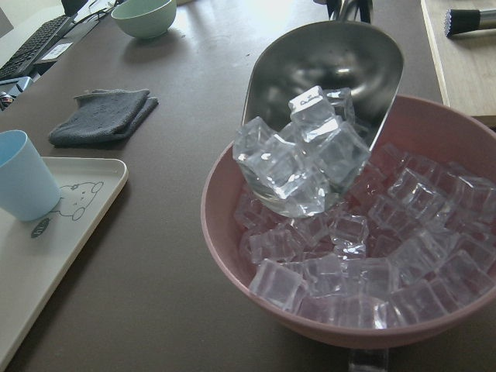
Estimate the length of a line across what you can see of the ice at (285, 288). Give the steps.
True size ≈ 3.0 cm
Edges: (256, 274), (302, 297)
Apparent size = √((302 − 256)² + (297 − 274)²) = 51 px
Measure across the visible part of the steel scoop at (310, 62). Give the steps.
True size ≈ 9.4 cm
Edges: (262, 54), (399, 79)
Apparent size = √((399 − 262)² + (79 − 54)²) = 139 px
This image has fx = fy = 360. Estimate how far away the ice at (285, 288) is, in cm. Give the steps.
Depth = focal length × true size / apparent size = 360 × 3.0 / 51 = 21.2 cm
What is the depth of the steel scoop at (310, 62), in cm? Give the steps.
Depth = focal length × true size / apparent size = 360 × 9.4 / 139 = 24.3 cm
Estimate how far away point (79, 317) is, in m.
0.318
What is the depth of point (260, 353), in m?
0.264
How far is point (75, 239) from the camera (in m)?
0.382
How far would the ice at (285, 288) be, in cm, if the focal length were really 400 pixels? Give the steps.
Depth = focal length × true size / apparent size = 400 × 3.0 / 51 = 23.5 cm
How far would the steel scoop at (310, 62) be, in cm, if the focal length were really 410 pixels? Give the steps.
Depth = focal length × true size / apparent size = 410 × 9.4 / 139 = 27.7 cm
